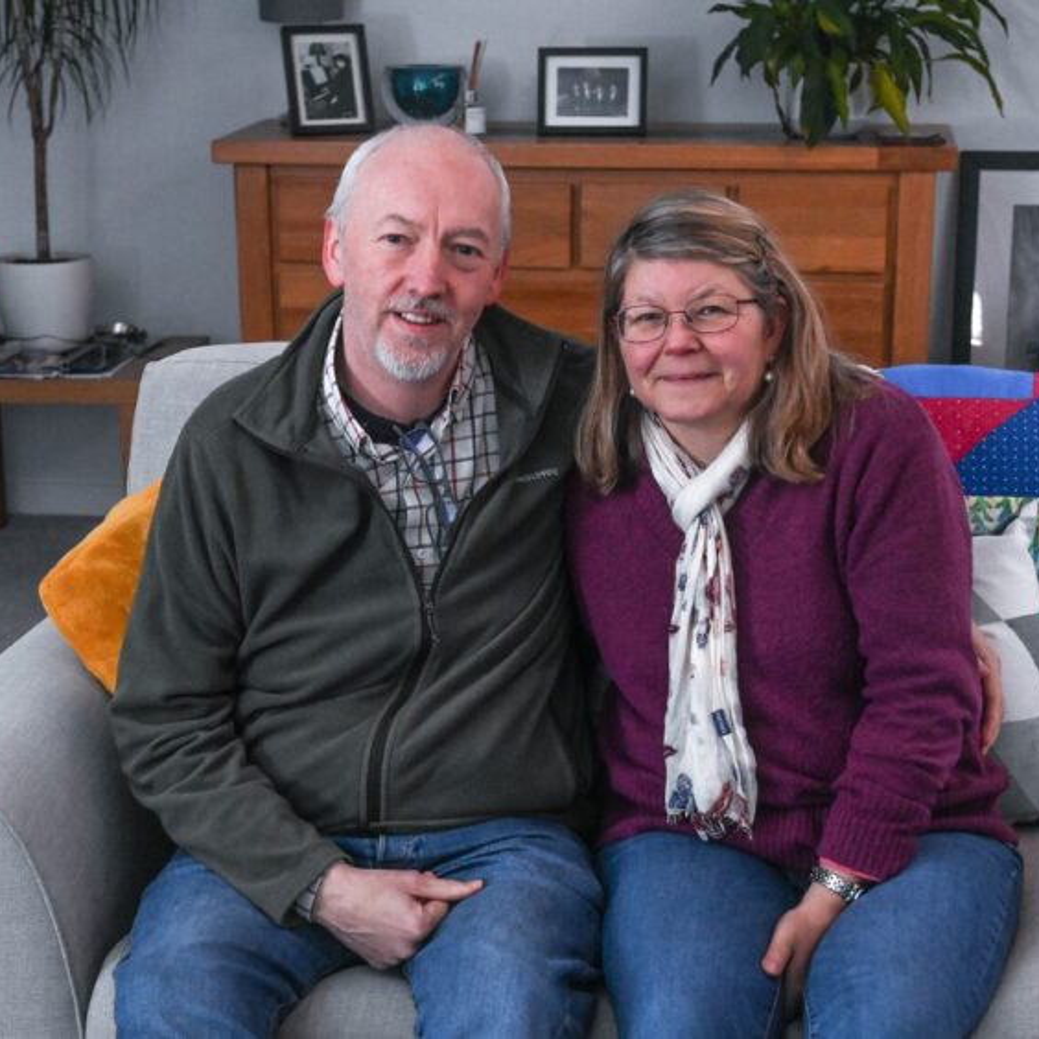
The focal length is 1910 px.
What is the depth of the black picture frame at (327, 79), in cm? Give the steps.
Edge pixels: (326, 25), (326, 135)
True span: about 23.3 cm
Span in the image = 135 - 25 = 110 px
Depth = focal length * true span / span in the image = 1910 * 23.3 / 110 = 404.6 cm
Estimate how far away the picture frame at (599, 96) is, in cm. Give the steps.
Edge pixels: (537, 91), (646, 91)
True span: about 23.0 cm
Span in the image = 646 - 537 = 109 px
Depth = focal length * true span / span in the image = 1910 * 23.0 / 109 = 403.0 cm
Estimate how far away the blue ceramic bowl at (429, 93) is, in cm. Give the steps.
Edge pixels: (384, 92), (464, 92)
True span: about 16.8 cm
Span in the image = 464 - 384 = 80 px
Depth = focal length * true span / span in the image = 1910 * 16.8 / 80 = 401.1 cm
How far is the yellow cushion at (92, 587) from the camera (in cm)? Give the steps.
Edge pixels: (154, 481), (107, 692)
True span: about 21.8 cm
Span in the image = sqrt((154 - 107)^2 + (692 - 481)^2) = 216 px
Depth = focal length * true span / span in the image = 1910 * 21.8 / 216 = 192.8 cm
